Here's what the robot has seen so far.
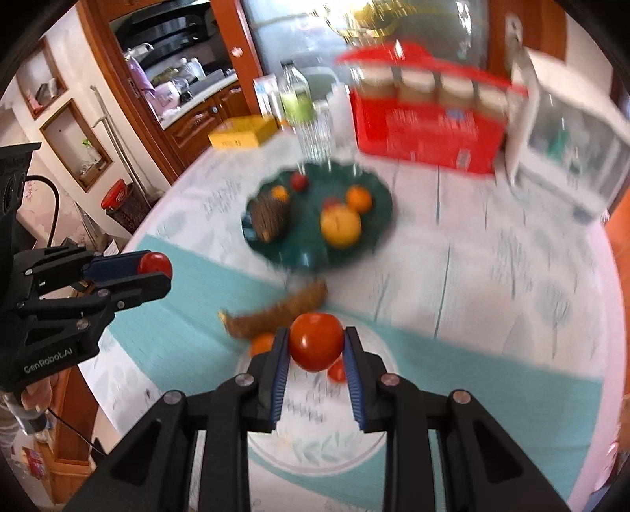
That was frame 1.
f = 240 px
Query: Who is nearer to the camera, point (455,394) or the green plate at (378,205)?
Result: Point (455,394)
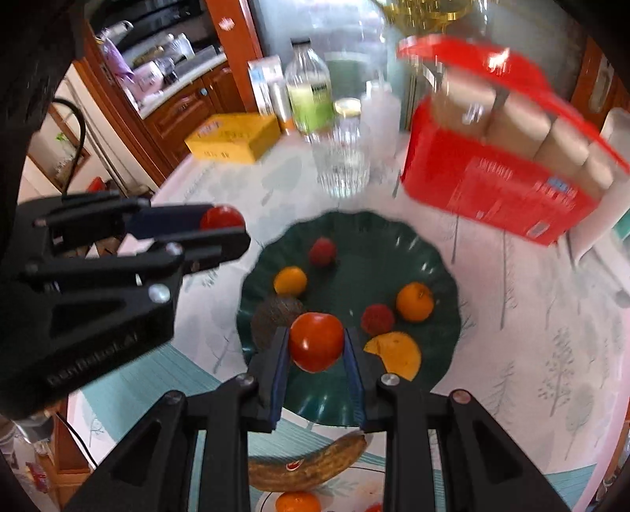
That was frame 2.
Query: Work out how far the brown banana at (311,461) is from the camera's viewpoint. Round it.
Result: 7 in
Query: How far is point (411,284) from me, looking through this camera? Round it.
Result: 9 in
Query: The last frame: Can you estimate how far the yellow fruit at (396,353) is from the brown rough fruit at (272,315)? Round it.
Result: 4 in
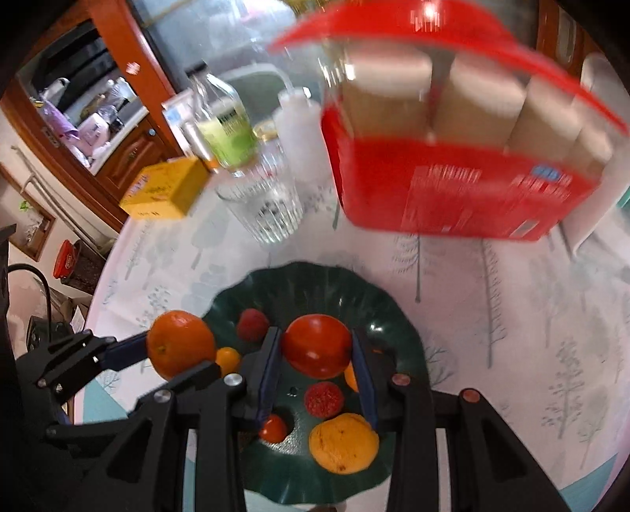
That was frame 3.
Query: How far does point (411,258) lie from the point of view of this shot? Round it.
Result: 10 in
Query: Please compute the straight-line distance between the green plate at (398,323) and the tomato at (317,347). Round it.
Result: 5 in
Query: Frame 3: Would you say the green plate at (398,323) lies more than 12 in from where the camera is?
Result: Nope
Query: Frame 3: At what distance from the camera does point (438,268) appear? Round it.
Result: 9 in
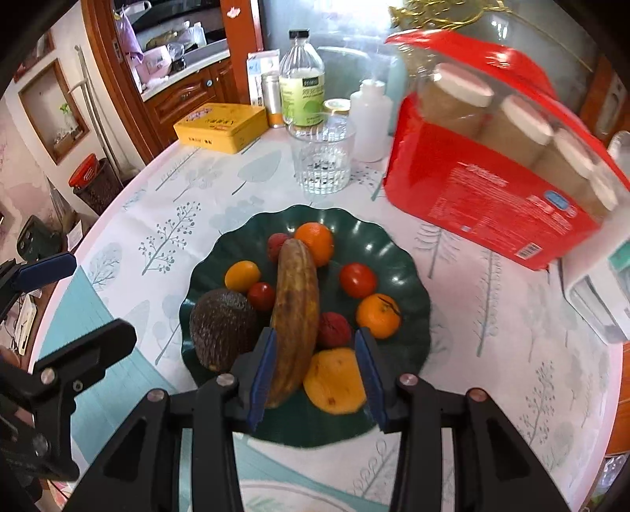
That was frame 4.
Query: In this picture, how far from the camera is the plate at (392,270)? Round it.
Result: 9 in
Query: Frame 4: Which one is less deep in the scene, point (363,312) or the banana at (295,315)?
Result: The banana at (295,315)
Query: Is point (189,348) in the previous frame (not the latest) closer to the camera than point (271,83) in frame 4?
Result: Yep
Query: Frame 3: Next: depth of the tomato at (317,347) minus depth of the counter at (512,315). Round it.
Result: -4 in
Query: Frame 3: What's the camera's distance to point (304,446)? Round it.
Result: 7 in
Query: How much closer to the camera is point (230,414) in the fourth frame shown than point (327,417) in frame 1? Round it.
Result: 7 in
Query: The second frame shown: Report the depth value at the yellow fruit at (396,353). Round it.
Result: 7 in
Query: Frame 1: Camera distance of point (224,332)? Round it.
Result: 12 in
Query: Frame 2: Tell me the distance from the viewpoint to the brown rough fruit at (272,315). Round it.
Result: 8 in
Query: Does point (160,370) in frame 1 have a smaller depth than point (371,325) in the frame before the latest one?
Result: Nope
